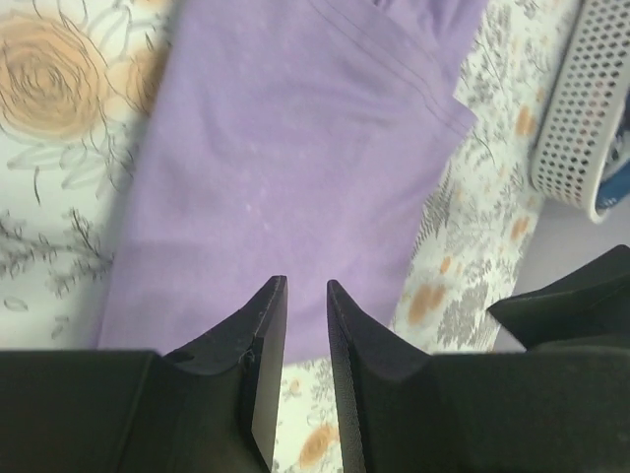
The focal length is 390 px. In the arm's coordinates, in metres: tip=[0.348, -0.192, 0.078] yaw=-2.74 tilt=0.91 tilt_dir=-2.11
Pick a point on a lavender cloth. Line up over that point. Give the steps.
Lavender cloth: pixel (309, 122)
Where the gripper would land: (205, 239)
Gap right in the image ≈ 0.073 m
Gap up in the image ≈ 0.051 m
Image right, in the arm's axes = (cos(yaw), sin(yaw)) = (cos(-2.74), sin(-2.74)) = (-0.920, -0.391)
Image up, in the arm's axes = (-sin(yaw), cos(yaw)) = (0.391, -0.920)
Move = gap right × image right + gap up × image up = 0.073 × (-0.920, -0.391) + 0.051 × (0.391, -0.920) = (-0.047, -0.075) m
New position = tip + move = (0.348, -0.192) + (-0.047, -0.075) = (0.301, -0.267) m
Distance to move = √((-0.047)² + (-0.075)²) = 0.089 m
Already lined up (within 0.02 m)? 0.089 ≥ 0.02, so no
